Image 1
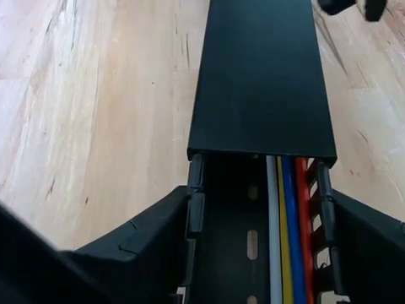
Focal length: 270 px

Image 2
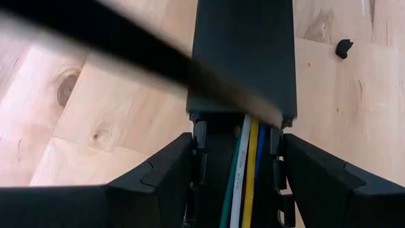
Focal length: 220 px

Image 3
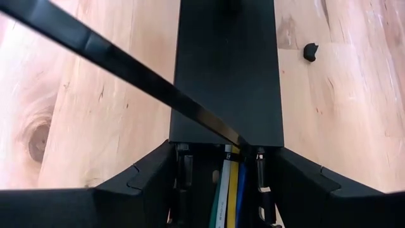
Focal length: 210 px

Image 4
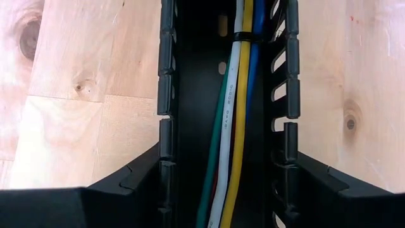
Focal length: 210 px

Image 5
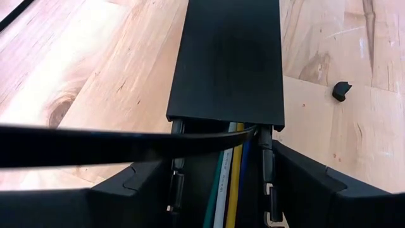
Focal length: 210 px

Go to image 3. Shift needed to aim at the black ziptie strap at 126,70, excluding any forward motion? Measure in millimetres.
left by 27 mm and up by 50 mm
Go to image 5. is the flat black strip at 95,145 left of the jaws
yes
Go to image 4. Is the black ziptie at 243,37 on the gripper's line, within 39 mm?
no
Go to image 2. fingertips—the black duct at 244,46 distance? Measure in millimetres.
48 mm
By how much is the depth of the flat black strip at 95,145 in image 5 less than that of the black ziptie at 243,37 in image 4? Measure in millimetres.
63 mm
